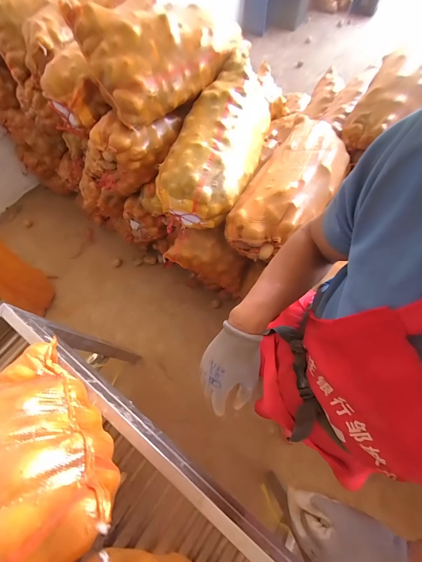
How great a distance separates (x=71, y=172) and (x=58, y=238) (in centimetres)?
82.1

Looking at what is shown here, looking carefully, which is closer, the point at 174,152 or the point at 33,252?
the point at 174,152

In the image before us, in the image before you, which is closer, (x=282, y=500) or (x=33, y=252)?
(x=282, y=500)

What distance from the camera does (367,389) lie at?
0.296 meters

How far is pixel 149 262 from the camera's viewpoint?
1736mm

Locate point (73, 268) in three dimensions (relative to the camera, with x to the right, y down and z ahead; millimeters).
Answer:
(-899, -84, 1617)

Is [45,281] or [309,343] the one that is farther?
[45,281]

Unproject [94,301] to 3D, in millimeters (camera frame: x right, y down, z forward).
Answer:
(-757, 134, 1608)

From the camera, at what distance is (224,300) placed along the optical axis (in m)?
1.618

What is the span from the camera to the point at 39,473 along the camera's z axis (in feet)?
1.118

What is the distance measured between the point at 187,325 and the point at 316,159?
106.7 centimetres

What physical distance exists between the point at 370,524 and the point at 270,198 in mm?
815

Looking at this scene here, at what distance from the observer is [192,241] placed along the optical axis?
1031 millimetres

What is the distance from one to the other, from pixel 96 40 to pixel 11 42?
788 mm

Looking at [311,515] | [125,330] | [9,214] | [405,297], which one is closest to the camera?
[405,297]

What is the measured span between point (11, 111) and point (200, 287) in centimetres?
152.0

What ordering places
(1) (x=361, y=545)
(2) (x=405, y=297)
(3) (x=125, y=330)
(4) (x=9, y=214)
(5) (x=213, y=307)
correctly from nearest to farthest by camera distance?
(2) (x=405, y=297) < (1) (x=361, y=545) < (3) (x=125, y=330) < (5) (x=213, y=307) < (4) (x=9, y=214)

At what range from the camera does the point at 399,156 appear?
0.219 m

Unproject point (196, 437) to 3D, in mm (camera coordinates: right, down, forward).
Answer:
(-77, 830, 1317)

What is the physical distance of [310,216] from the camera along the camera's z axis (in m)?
0.891

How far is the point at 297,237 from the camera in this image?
43.9 cm

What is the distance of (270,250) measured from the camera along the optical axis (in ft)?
2.944

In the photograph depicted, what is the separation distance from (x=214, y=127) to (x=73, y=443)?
1000 millimetres
